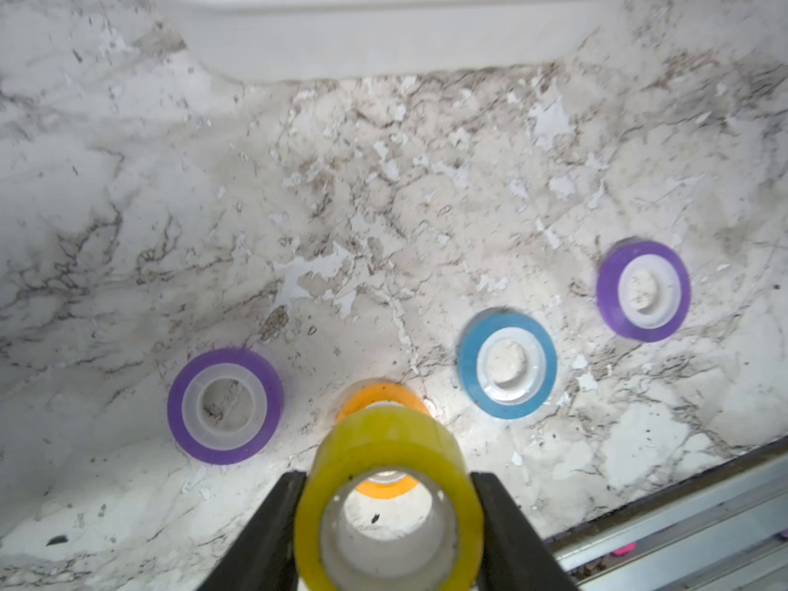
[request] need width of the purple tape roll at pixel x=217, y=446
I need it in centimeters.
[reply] About 5.4 cm, judging by the image.
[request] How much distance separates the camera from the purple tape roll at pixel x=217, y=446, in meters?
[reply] The depth is 0.162 m.
